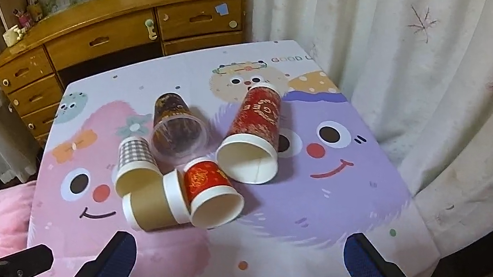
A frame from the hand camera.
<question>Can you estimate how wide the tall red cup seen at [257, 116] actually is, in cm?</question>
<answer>about 7.5 centimeters</answer>
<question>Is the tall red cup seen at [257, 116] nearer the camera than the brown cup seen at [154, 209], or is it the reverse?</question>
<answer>the brown cup</answer>
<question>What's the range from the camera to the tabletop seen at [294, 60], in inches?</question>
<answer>about 23.9 inches</answer>
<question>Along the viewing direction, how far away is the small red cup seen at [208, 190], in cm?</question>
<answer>about 30.8 centimeters</answer>
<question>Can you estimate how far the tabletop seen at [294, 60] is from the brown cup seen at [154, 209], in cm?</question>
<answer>about 51.3 centimeters</answer>
